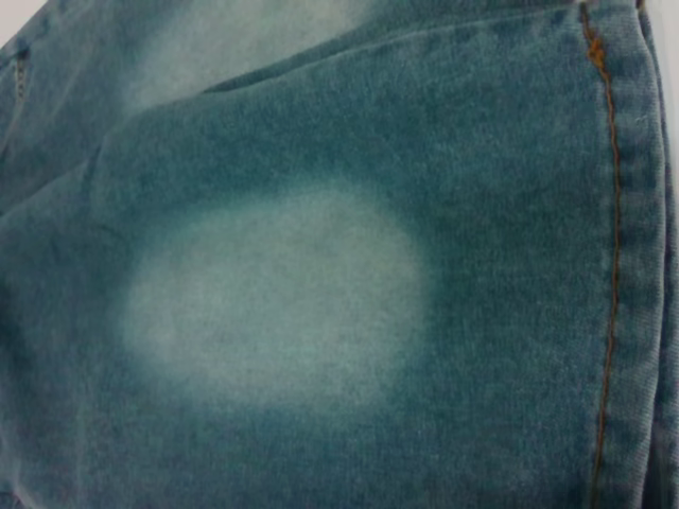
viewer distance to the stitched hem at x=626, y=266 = 18.9 cm
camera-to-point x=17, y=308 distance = 38.7 cm
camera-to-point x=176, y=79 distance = 33.6 cm
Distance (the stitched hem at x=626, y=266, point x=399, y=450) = 9.8 cm
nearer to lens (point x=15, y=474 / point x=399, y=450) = Point x=399, y=450
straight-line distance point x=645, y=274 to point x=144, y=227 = 22.8 cm
